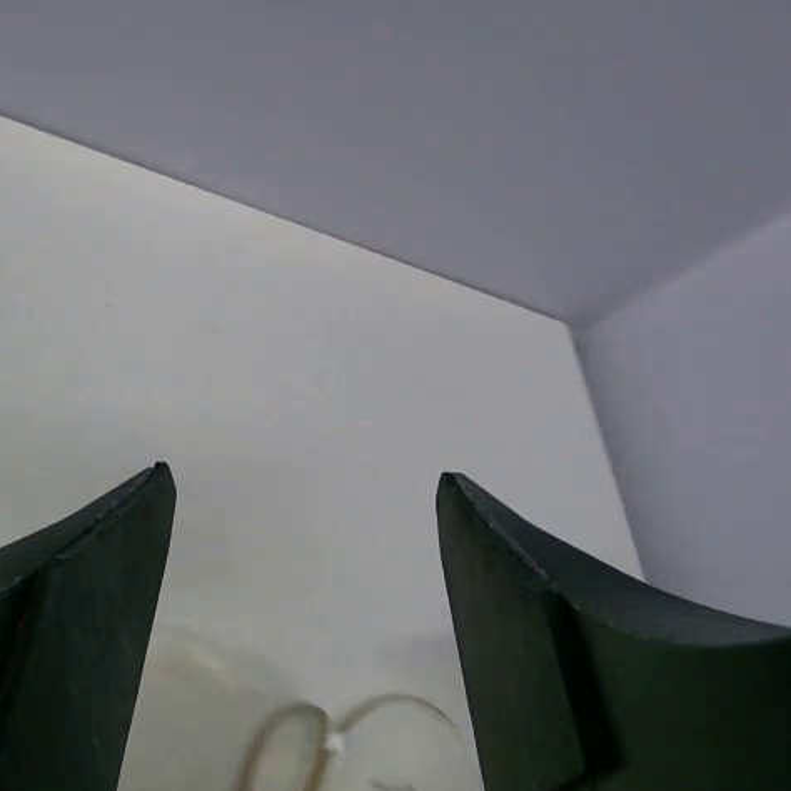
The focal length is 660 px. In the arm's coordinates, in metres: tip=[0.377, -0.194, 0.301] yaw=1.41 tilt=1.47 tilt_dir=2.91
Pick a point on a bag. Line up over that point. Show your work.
Bag: pixel (349, 735)
Spot straight below the gripper: (4, 668)
Error right in the picture ≈ 0.230 m
Error up in the picture ≈ -0.016 m
Picture right, in the arm's axes = (cos(yaw), sin(yaw)) = (cos(1.41), sin(1.41)) = (0.160, 0.987)
Picture up, in the arm's axes = (-sin(yaw), cos(yaw)) = (-0.987, 0.160)
Move = error right × picture right + error up × picture up = 0.230 × (0.160, 0.987) + (-0.016) × (-0.987, 0.160) = (0.053, 0.224) m
Target = tip + move = (0.377, -0.194) + (0.053, 0.224) = (0.430, 0.030) m
Length of the move = √(0.053² + 0.224²) = 0.230 m
Lined up before the move (within 0.02 m)? 0.230 ≥ 0.02, so no
